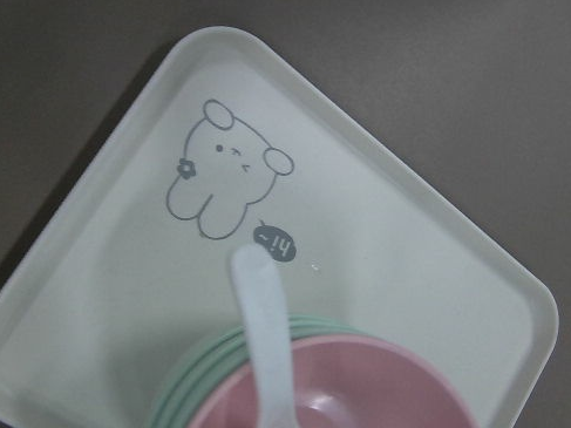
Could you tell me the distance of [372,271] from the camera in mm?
327

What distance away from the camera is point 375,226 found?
326mm

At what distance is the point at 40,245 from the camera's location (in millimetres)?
245

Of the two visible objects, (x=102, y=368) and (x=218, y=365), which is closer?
(x=218, y=365)

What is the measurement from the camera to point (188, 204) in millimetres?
280

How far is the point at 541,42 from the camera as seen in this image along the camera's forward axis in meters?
0.373

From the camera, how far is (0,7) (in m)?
0.241

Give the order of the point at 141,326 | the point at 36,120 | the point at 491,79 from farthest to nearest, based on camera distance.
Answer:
the point at 491,79, the point at 141,326, the point at 36,120

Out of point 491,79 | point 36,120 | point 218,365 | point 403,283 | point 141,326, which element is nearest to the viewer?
point 218,365

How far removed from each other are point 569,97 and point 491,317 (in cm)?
16.1

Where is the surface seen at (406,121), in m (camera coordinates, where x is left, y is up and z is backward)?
(-0.073, 0.056, -0.332)

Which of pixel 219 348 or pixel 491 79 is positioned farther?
pixel 491 79

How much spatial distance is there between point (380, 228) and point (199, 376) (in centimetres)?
15.3

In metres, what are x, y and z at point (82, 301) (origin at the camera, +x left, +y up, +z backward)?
(0.099, -0.043, -0.261)

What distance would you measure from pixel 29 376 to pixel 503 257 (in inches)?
11.29

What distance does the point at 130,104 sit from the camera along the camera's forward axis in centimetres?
26.6

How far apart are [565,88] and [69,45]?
0.323m

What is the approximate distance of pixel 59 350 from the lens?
25.8 cm

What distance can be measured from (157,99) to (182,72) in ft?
0.064

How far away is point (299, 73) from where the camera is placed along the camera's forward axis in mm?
302

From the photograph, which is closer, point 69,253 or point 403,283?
point 69,253

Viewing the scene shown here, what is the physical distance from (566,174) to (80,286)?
1.074ft

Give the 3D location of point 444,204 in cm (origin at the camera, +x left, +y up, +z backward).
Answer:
(-9.7, 0.6, -33.8)
